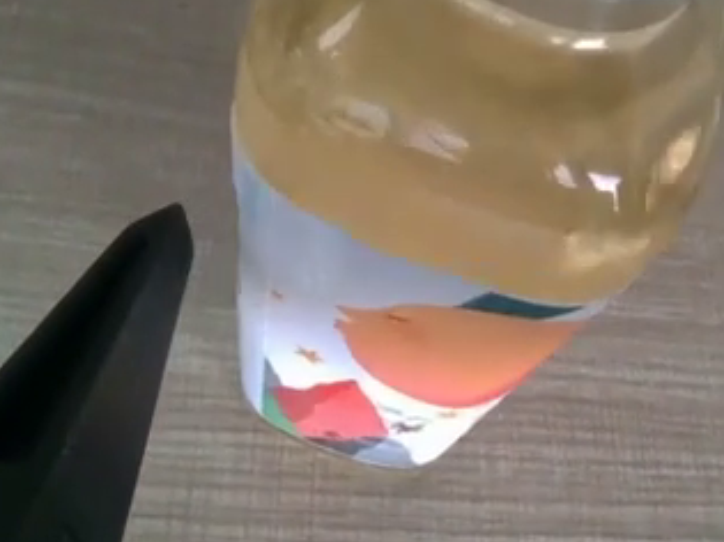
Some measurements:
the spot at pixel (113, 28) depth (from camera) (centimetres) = 24.5
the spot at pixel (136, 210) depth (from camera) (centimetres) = 22.0
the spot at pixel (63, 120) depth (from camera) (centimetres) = 22.9
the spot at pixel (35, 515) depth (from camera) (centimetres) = 7.1
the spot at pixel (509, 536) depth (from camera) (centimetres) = 19.5
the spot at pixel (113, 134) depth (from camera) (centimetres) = 22.9
